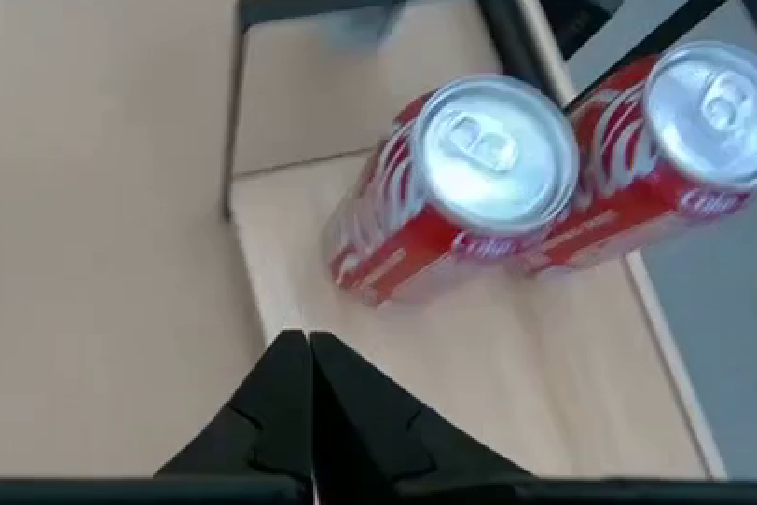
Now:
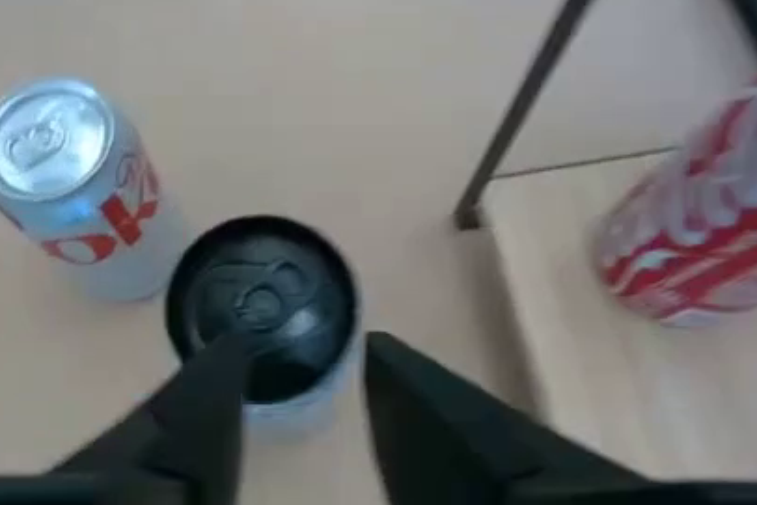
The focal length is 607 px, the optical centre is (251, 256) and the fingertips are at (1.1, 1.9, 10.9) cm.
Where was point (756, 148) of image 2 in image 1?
[387, 182]
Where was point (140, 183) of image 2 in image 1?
out of view
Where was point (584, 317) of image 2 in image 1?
[318, 305]
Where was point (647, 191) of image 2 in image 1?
[346, 200]
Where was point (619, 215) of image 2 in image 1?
[334, 218]
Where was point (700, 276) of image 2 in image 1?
[382, 278]
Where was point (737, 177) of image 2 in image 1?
[380, 205]
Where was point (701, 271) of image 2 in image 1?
[382, 274]
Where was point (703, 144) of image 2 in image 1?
[365, 171]
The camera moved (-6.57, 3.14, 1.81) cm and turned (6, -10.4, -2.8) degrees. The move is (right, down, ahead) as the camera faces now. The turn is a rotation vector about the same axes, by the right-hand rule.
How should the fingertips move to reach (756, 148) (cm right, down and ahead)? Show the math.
Match in image 1: (387, 182)
Lens distortion: small
With the camera's turn undone = (387, 182) rotated by (-6, 10.4, 2.8) degrees = (510, 253)
Shift in x = 510 - 756 = -246 px
Pixels from centre = 510 - 251 = 259 px
Depth = (focal length * move right - pixels from centre * move ahead) / shift = (607 * (-6.57) - 259 * 1.81) / (-246) = (-3987.99 - 468.79) / (-246) = -4456.78 / (-246) = 18.1 cm
Right of the camera ~ 15.3 cm
Down from the camera ~ -3.3 cm
From the fingertips = (right, down, depth) - fingertips = (15.3, -3.3, 18.1) - (1.1, 1.9, 10.9) = (14.2, -5.2, 7.2) cm
Between the fingers? no
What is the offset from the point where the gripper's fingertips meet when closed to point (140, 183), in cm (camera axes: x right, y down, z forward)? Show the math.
Match in image 1: out of view, so can't triangulate
Depth by eye ~ 24.7 cm
Right of the camera = (x - centre x) * depth / focal length = (140 - 251) * 24.7 / 607 = -4.5 cm
Down from the camera = (y - centre y) * depth / focal length = (183 - 256) * 24.7 / 607 = -3.0 cm
From the fingertips = (right, down, depth) - fingertips = (-4.5, -3.0, 24.7) - (1.1, 1.9, 10.9) = (-5.6, -4.9, 13.8) cm
Between the fingers? no
